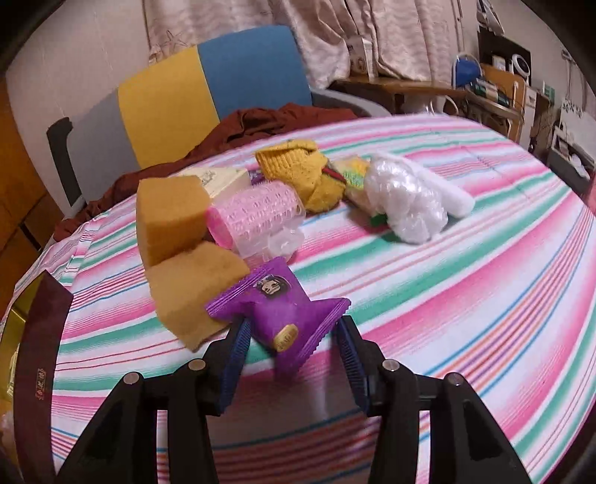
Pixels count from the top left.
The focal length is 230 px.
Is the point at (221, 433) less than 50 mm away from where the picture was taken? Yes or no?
no
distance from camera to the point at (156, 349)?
137 mm
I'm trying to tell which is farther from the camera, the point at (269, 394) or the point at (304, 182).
the point at (304, 182)
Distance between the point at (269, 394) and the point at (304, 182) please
148 mm
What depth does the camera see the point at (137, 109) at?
595 mm
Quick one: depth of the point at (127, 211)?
309 mm
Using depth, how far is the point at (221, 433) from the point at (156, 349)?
80 mm
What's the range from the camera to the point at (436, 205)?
139 mm
